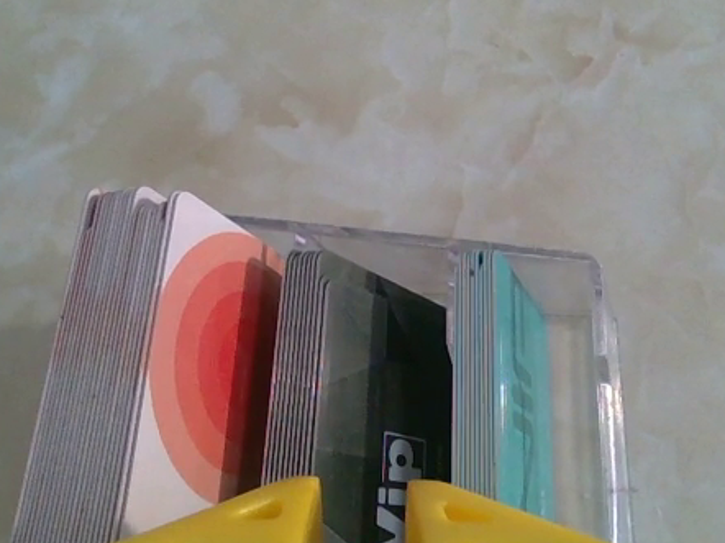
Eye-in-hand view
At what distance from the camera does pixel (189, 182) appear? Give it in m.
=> 0.209
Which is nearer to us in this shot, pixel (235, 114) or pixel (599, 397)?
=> pixel (599, 397)
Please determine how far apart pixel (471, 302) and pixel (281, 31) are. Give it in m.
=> 0.142
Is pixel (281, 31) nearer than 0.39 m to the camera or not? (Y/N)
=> Y.
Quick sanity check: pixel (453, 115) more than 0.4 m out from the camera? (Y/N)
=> N.
